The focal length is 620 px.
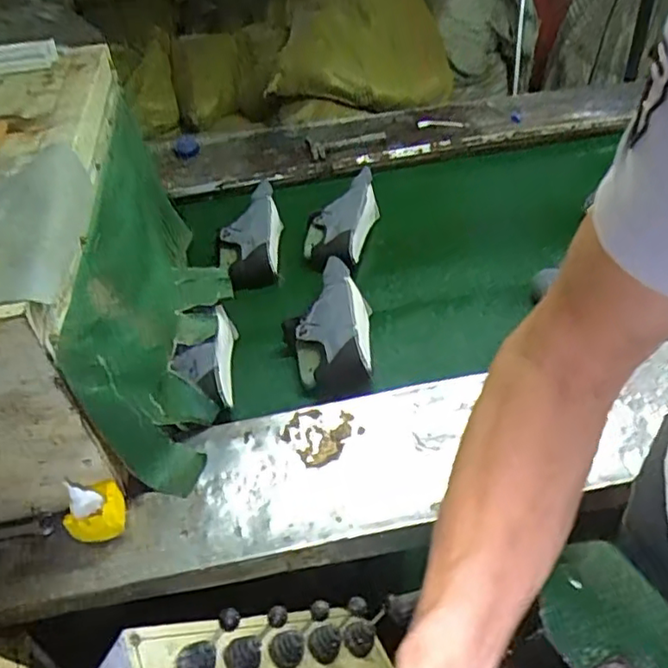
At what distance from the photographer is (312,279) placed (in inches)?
50.08

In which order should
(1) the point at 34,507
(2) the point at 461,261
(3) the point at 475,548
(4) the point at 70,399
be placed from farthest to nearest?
(2) the point at 461,261, (1) the point at 34,507, (4) the point at 70,399, (3) the point at 475,548

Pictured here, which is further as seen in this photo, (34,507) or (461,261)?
(461,261)

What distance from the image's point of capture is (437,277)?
1288mm

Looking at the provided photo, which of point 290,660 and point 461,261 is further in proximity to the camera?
point 461,261

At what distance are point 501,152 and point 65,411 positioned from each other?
1193 millimetres

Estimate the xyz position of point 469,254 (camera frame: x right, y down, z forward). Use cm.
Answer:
(30.1, -17.7, 138.0)

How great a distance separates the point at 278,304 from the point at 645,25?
1.32 m

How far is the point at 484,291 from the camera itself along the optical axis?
3.905ft

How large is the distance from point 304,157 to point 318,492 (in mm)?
915

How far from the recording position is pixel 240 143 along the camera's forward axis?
5.222 feet

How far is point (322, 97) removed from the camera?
2.07m

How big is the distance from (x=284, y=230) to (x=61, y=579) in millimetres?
794

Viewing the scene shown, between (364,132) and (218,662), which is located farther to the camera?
(364,132)

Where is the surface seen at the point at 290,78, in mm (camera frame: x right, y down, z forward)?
(-132, -773, 1893)

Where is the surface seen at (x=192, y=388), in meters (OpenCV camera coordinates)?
(-0.221, 0.086, 0.979)

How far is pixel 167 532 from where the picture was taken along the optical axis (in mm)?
827

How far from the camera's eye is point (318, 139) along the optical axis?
153.3cm

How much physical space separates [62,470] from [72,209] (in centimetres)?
35.1

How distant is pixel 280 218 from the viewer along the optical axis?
131.2 cm

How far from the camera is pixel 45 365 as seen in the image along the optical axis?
689mm

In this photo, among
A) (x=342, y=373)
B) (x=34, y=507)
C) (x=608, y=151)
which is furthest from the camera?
(x=608, y=151)

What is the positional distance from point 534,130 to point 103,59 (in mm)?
1019
